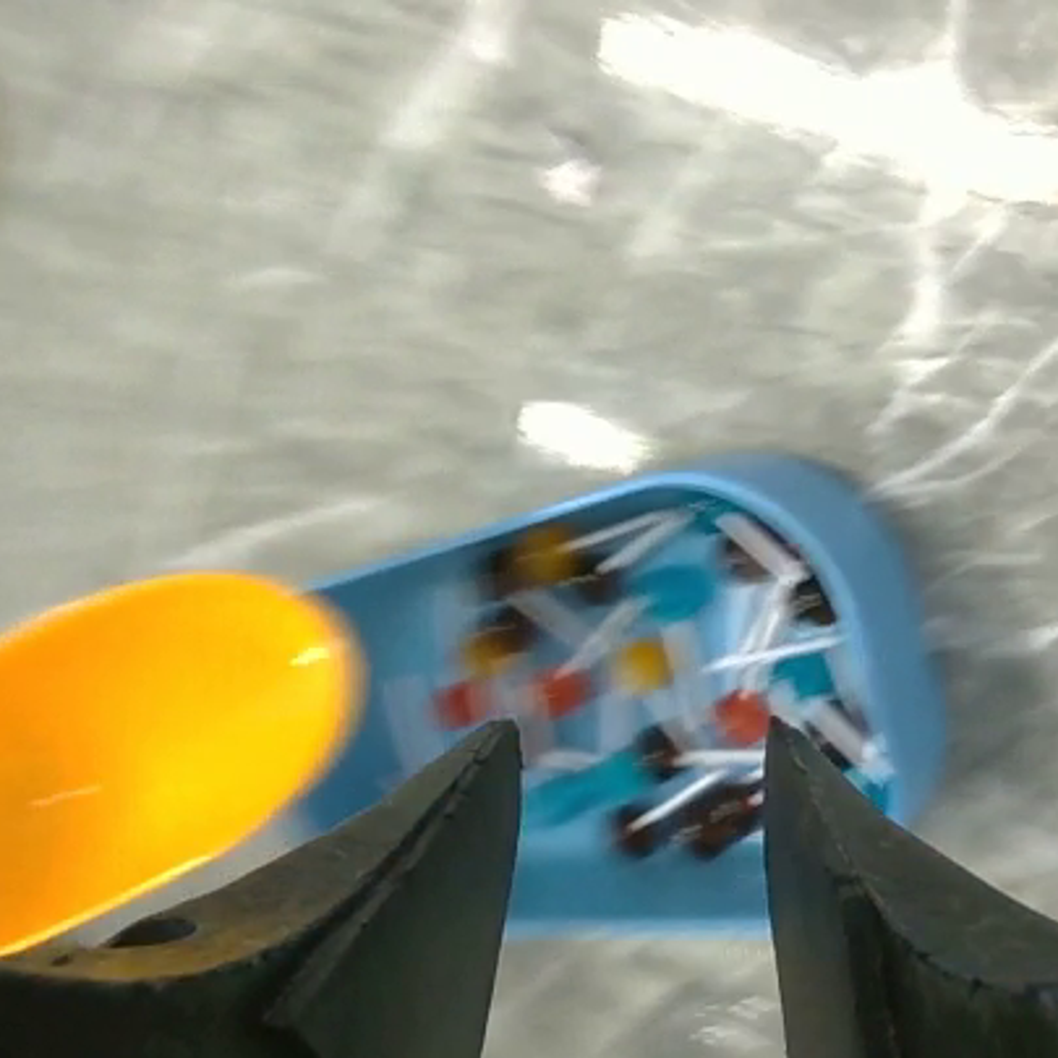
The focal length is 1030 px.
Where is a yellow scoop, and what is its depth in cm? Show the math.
Location: (11, 795)
Edge pixels: (11, 629), (142, 891)
Span in pixels = sqrt((142 - 11)^2 + (891 - 629)^2) = 293 px
True span: about 5.9 cm
Depth = focal length * true span / span in pixels = 1030 * 5.9 / 293 = 20.7 cm
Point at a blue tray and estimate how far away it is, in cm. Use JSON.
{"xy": [481, 625], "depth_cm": 28.4}
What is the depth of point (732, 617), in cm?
24.6
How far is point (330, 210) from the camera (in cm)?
28.5
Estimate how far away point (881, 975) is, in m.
0.063
